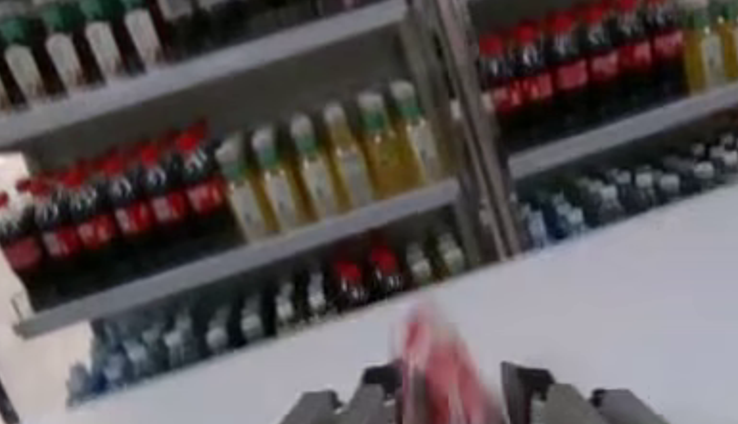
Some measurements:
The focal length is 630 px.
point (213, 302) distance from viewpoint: 1.44 m.
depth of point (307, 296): 1.34 m.
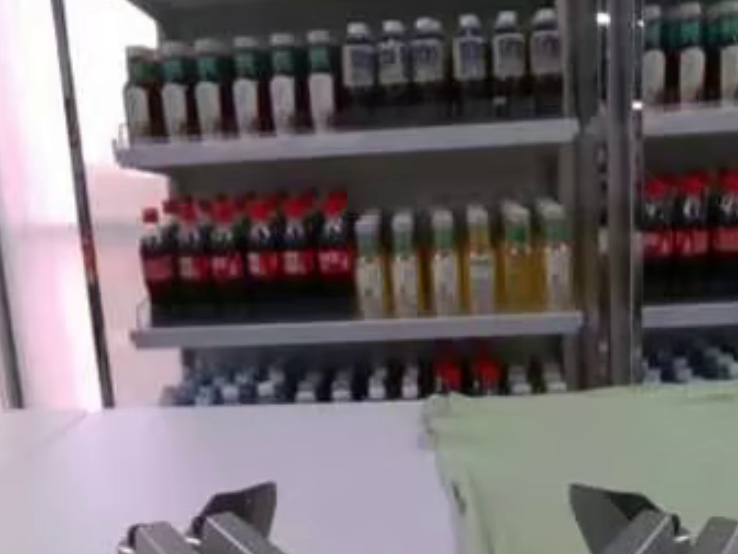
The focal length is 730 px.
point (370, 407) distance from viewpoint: 0.69 m.
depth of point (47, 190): 2.08 m.
